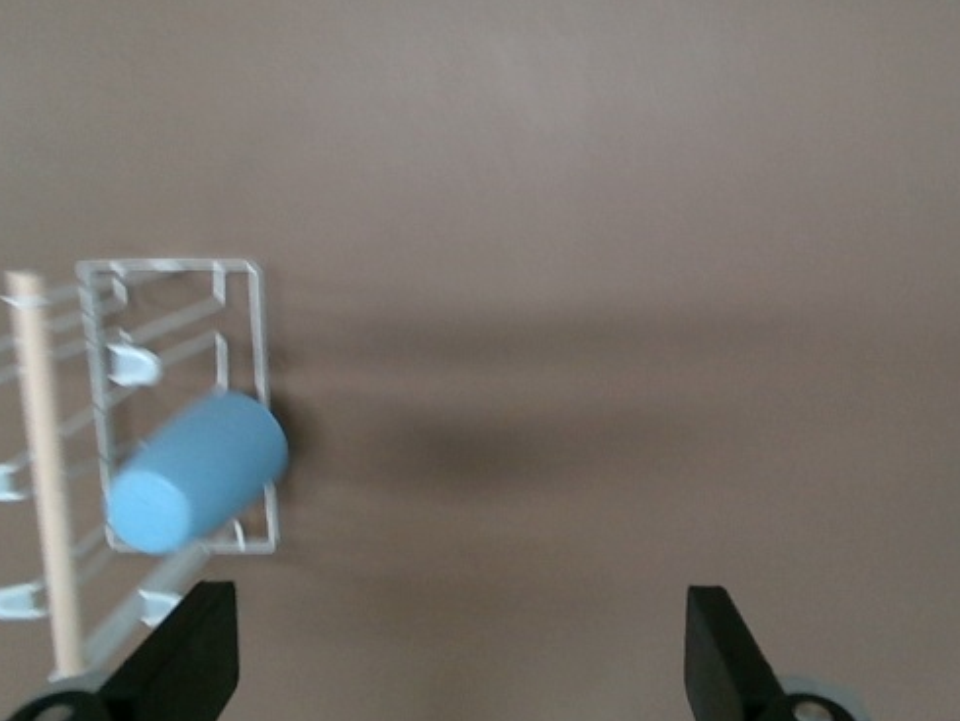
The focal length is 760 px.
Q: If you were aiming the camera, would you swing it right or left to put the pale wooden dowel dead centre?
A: left
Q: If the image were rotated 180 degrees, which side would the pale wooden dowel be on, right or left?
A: right
